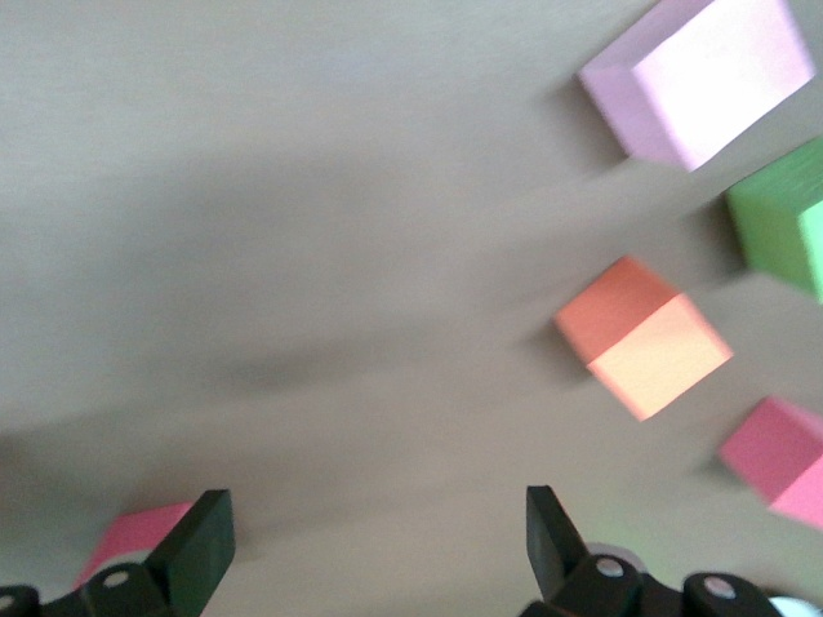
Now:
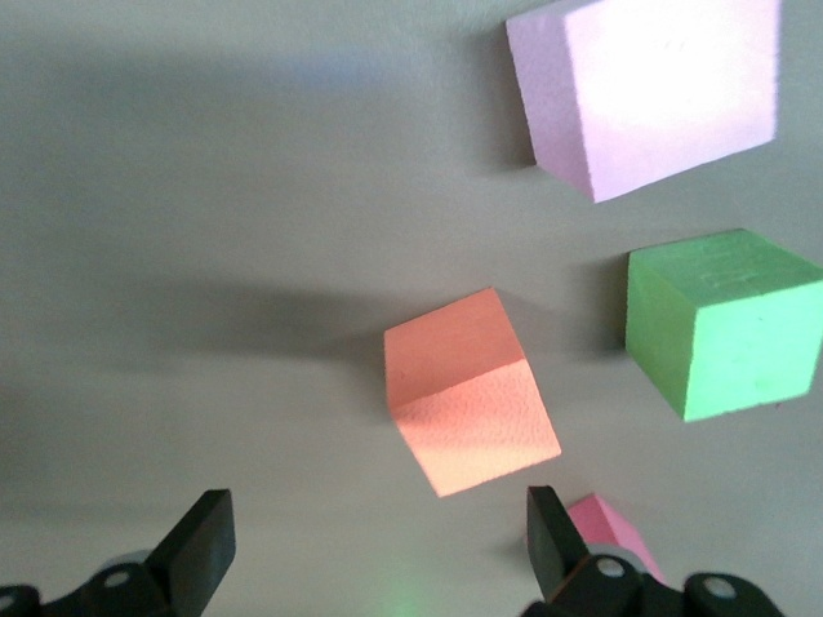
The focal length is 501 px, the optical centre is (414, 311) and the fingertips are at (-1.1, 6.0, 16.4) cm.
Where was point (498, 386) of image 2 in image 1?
[664, 321]
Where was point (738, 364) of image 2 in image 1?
out of view
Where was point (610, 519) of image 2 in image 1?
[791, 414]
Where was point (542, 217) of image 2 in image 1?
[647, 191]
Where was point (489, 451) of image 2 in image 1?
[673, 372]
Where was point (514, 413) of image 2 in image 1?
[682, 337]
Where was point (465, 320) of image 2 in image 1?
[617, 284]
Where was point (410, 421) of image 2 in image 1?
[606, 368]
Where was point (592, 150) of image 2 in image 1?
[679, 139]
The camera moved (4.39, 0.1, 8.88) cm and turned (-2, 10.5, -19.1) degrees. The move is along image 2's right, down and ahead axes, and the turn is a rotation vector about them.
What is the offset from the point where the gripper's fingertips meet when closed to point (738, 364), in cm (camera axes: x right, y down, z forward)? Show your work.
Same point in image 1: out of view, so can't triangulate
Depth ≈ 21.5 cm
Right of the camera ≈ 14.1 cm
Down from the camera ≈ 2.3 cm
From the fingertips = (right, down, depth) − fingertips = (14.1, 2.3, 21.5) − (-1.1, 6.0, 16.4) = (15.2, -3.7, 5.1) cm
Would closing now pinch that exact spot? no
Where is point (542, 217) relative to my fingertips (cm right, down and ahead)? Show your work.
Same point in image 1: (647, 191)
Lens distortion: small, but the parallax is too slight for a reliable depth
Depth ≈ 23.2 cm
Right of the camera = (x − centre x) × depth / focal length = (542 − 414) × 23.2 / 501 = 5.9 cm
Down from the camera = (y − centre y) × depth / focal length = (217 − 311) × 23.2 / 501 = -4.4 cm
From the fingertips = (right, down, depth) − fingertips = (5.9, -4.4, 23.2) − (-1.1, 6.0, 16.4) = (7.0, -10.4, 6.8) cm
Would closing now pinch that exact spot? no
